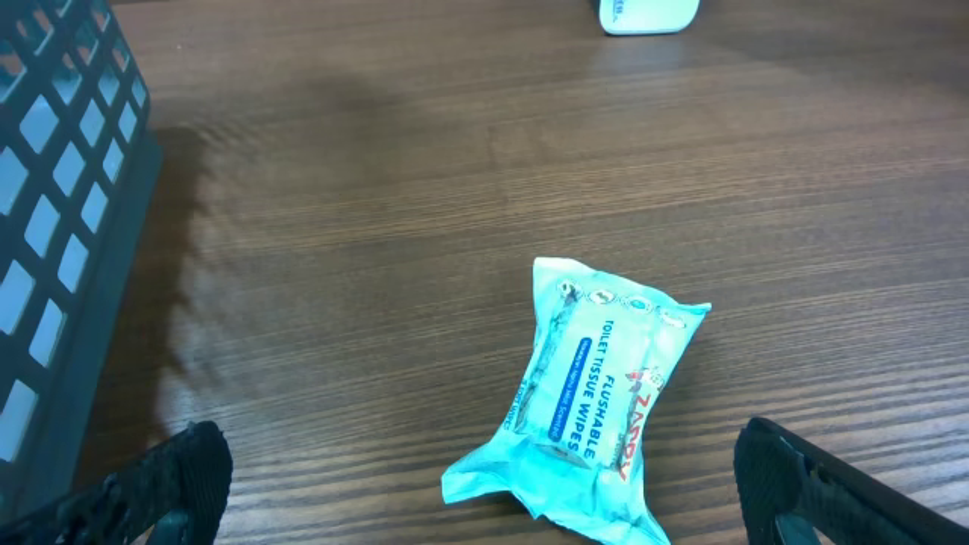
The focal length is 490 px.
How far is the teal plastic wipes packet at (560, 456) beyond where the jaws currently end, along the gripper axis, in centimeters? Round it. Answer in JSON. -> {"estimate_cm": 6}
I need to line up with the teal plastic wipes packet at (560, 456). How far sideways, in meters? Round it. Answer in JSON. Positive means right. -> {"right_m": 0.03}
